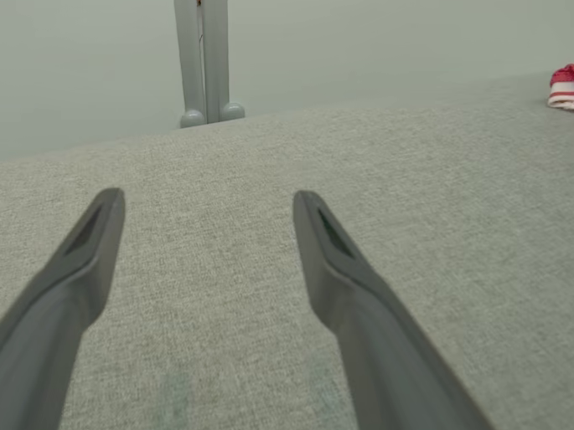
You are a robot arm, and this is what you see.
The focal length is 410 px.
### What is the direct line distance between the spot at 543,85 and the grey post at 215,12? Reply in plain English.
About 38.7 cm.

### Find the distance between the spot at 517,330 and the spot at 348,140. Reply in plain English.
Close to 15.2 cm.

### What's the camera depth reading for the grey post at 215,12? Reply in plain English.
Estimated at 54.4 cm.

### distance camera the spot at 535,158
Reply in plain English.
27.1 cm, roughly.

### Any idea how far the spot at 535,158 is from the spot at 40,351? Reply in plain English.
About 28.4 cm apart.

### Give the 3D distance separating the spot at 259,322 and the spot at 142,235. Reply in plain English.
About 7.4 cm, straight-line.

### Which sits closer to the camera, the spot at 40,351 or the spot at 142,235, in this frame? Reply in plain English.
The spot at 40,351 is closer.

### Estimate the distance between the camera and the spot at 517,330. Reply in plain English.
It's 16.9 cm away.

